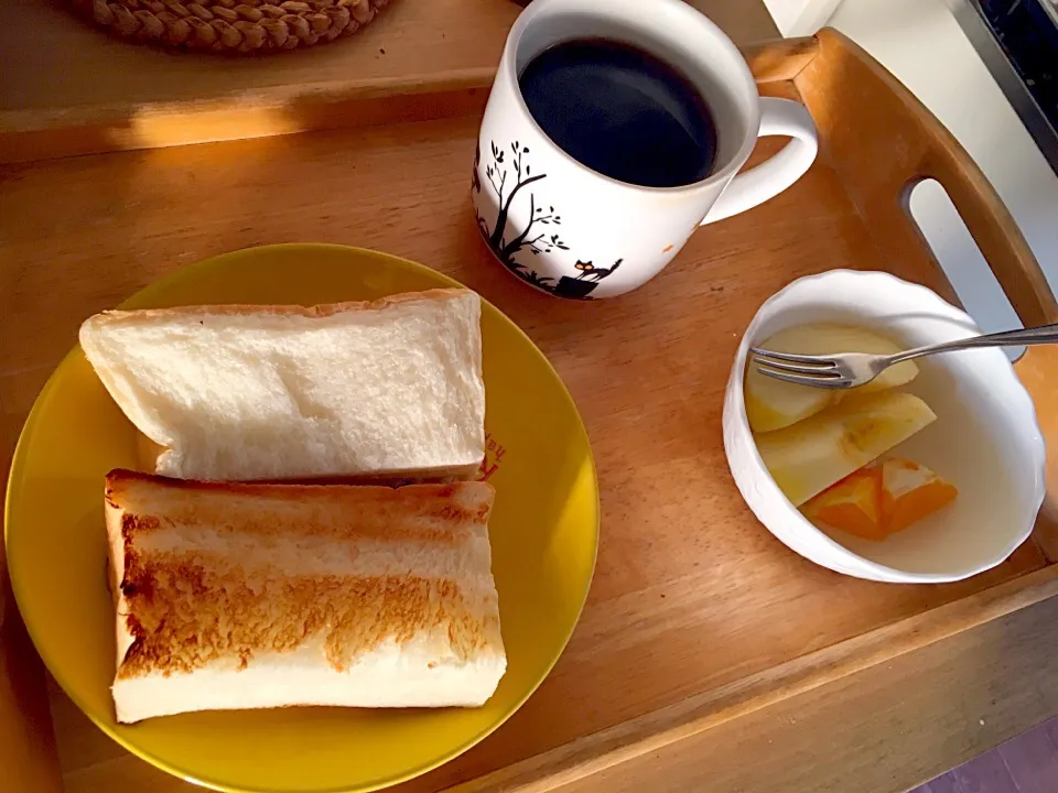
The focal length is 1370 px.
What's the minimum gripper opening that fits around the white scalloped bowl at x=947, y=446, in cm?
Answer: 13
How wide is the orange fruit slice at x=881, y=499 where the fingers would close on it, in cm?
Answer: 3
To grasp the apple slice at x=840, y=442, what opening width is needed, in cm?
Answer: 2
